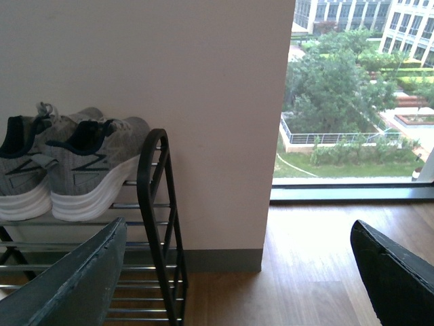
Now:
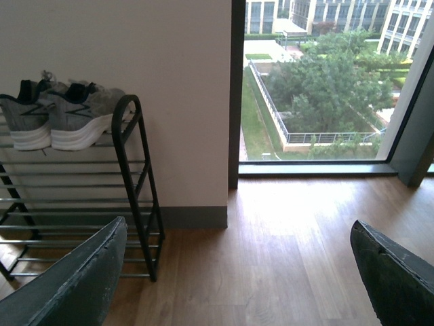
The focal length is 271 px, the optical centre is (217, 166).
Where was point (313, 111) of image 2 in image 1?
[316, 111]
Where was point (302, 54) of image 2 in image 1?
[303, 54]
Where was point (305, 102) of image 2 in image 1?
[307, 102]
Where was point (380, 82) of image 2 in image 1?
[384, 83]
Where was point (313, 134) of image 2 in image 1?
[316, 135]
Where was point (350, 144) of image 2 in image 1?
[353, 144]
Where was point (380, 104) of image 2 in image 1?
[383, 105]
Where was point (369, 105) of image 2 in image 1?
[373, 106]
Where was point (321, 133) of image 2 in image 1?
[325, 134]
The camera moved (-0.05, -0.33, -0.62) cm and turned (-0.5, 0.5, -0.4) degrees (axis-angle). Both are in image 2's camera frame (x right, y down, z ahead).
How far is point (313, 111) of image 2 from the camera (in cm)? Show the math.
Same point in image 1: (316, 111)
Lens distortion: small
Without the rotation = (316, 111) rotated by (0.5, -0.5, 0.4) degrees = (314, 109)
Shift in y = 109 - 111 = -2 px, too small to triangulate
Depth by eye ≈ 119.3 cm
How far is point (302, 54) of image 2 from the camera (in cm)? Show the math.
Same point in image 1: (303, 54)
Lens distortion: small
Without the rotation = (303, 54) rotated by (0.5, -0.5, 0.4) degrees = (301, 52)
Shift in y = 52 - 54 = -2 px, too small to triangulate
Depth by eye ≈ 104.5 cm
